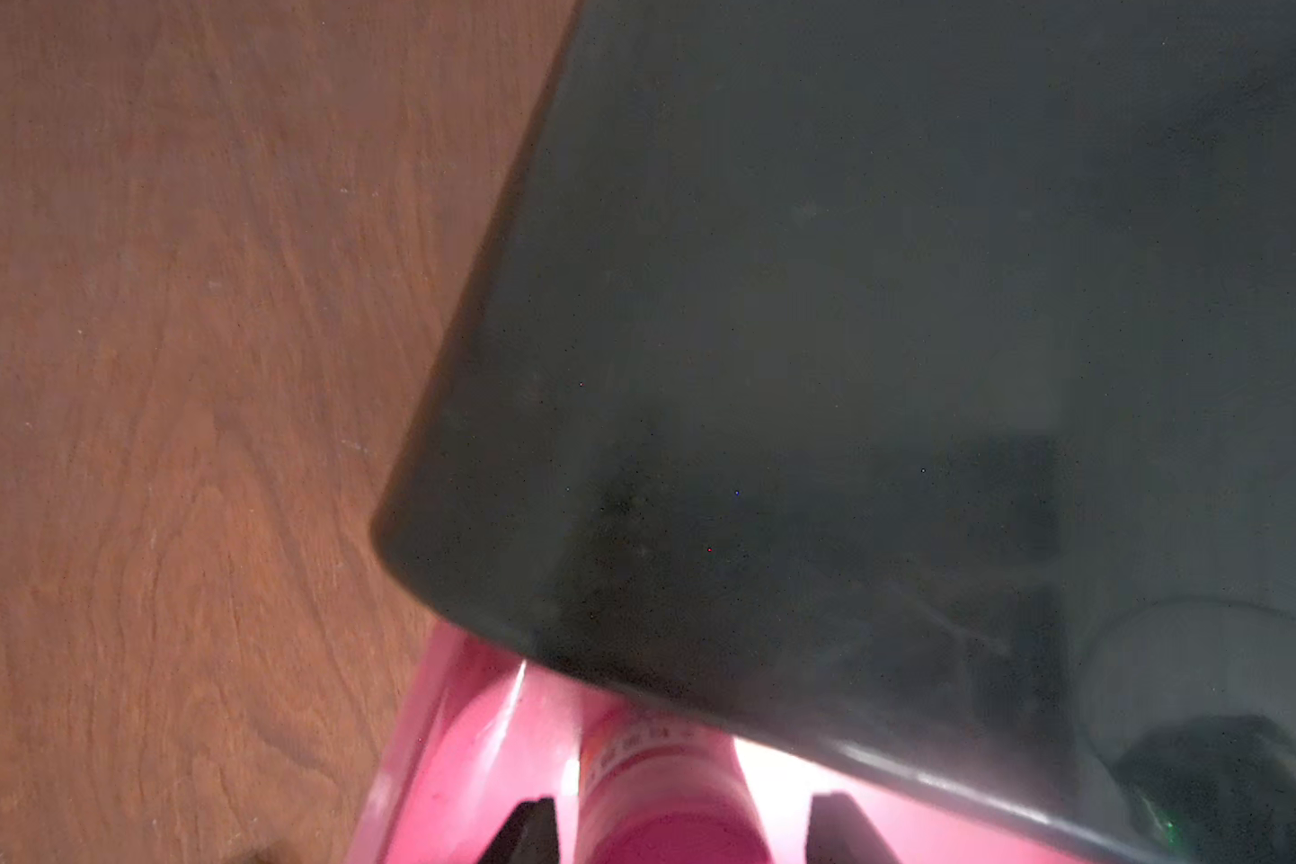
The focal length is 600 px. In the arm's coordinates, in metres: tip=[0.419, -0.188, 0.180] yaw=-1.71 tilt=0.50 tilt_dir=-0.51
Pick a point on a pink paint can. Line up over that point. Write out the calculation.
Pink paint can: pixel (674, 859)
Where the gripper would land: (686, 800)
Gap right in the picture ≈ -0.002 m
Gap up in the picture ≈ -0.009 m
Picture right, in the arm's axes = (cos(yaw), sin(yaw)) = (cos(-1.71), sin(-1.71)) = (-0.139, -0.990)
Picture up, in the arm's axes = (-sin(yaw), cos(yaw)) = (0.990, -0.139)
Move = gap right · picture right + gap up · picture up = -0.002 · (-0.139, -0.990) + (-0.009) · (0.990, -0.139) = (-0.009, 0.003) m
Goal = tip + move = (0.419, -0.188) + (-0.009, 0.003) = (0.410, -0.185) m
Distance to move = √((-0.009)² + 0.003²) = 0.009 m
Lined up to begin with (within 0.02 m)? 0.009 < 0.02, so yes
